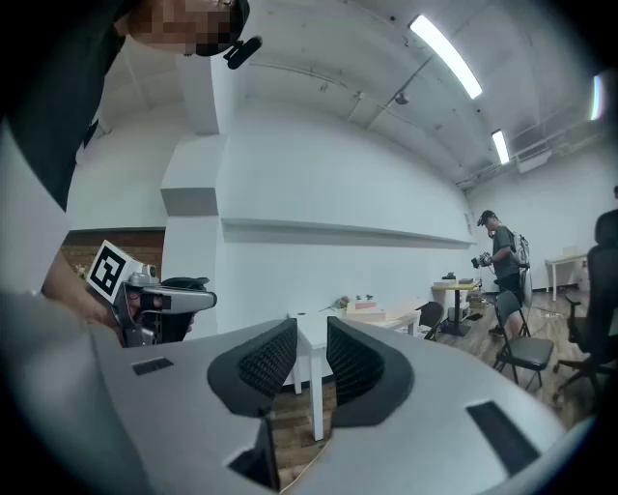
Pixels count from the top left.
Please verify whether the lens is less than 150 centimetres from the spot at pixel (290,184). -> Yes
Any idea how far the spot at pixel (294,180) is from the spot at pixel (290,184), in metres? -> Around 0.058 metres.
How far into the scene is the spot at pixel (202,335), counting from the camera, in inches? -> About 29.3 inches from the camera.
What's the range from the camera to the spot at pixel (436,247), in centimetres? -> Roughly 203.0 centimetres.
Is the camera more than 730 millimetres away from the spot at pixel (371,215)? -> Yes
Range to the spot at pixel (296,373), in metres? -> Close to 0.951 metres.
